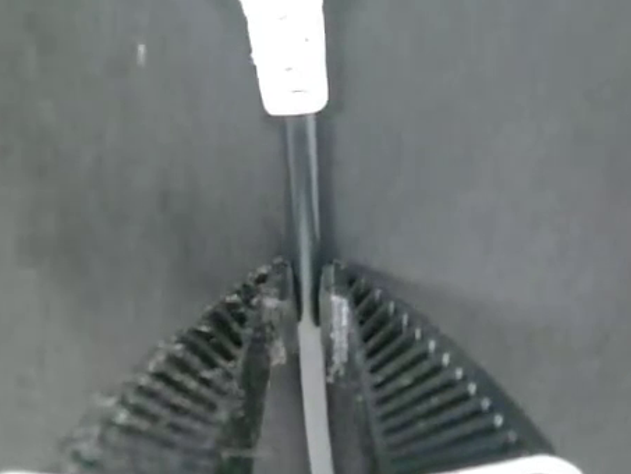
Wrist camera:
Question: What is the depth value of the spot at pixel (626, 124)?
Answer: Roughly 11.3 centimetres from the viewpoint.

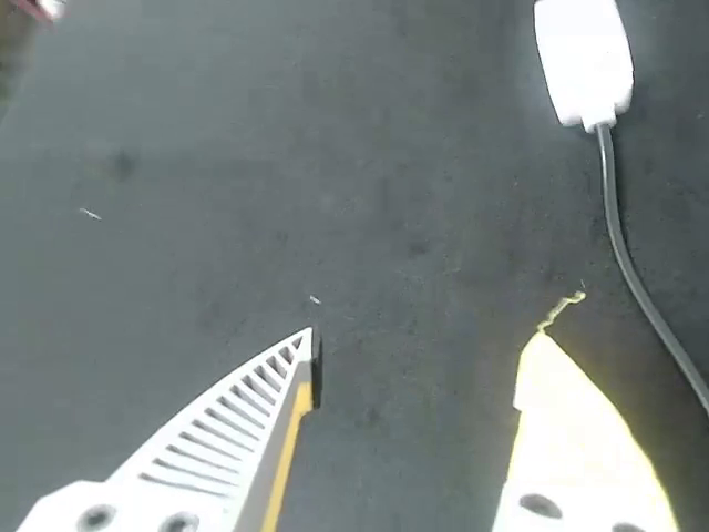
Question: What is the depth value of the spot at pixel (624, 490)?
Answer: Roughly 7.8 centimetres from the viewpoint.

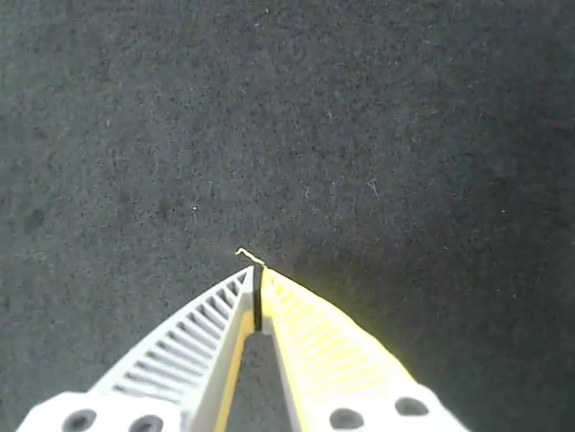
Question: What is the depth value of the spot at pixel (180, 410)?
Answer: Roughly 7.1 centimetres from the viewpoint.

